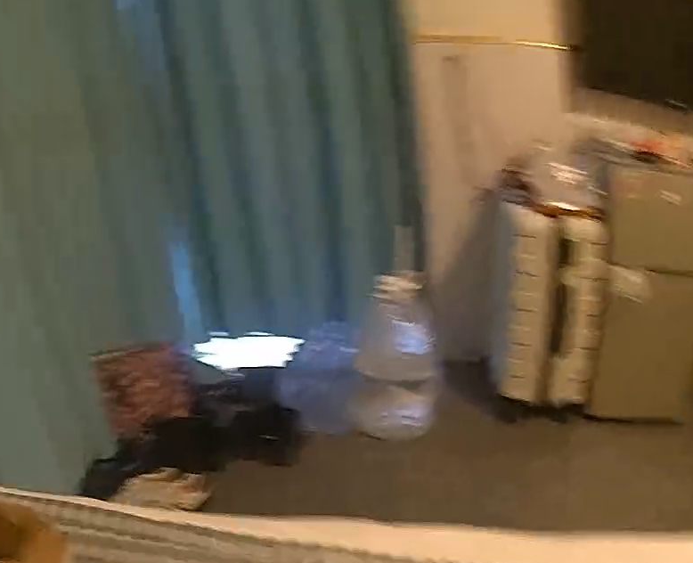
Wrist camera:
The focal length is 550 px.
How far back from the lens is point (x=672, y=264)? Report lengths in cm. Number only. 141.2
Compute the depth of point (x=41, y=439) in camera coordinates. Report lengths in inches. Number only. 39.3
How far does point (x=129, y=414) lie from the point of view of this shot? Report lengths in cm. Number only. 142.1
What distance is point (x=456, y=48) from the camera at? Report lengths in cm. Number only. 176.6
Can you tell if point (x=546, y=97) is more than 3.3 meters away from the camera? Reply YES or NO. NO
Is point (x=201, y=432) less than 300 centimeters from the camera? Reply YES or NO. YES
